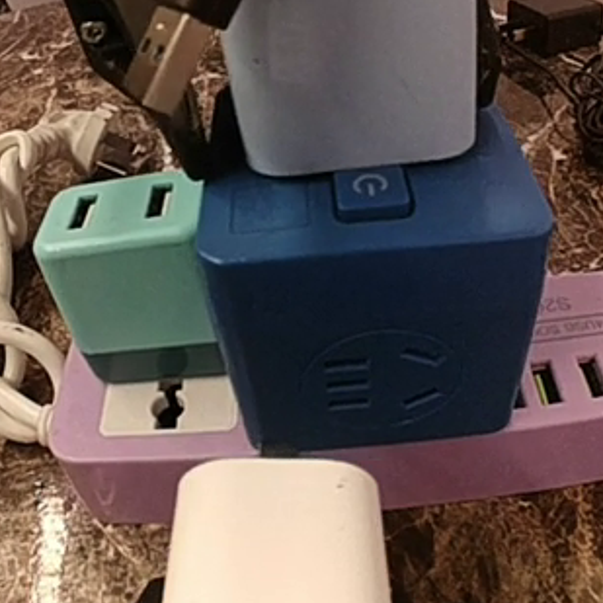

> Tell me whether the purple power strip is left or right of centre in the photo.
right
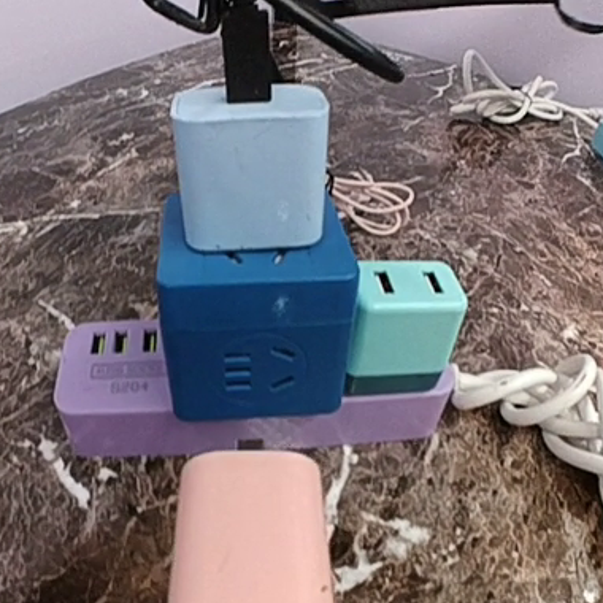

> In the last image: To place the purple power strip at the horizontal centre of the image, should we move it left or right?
right
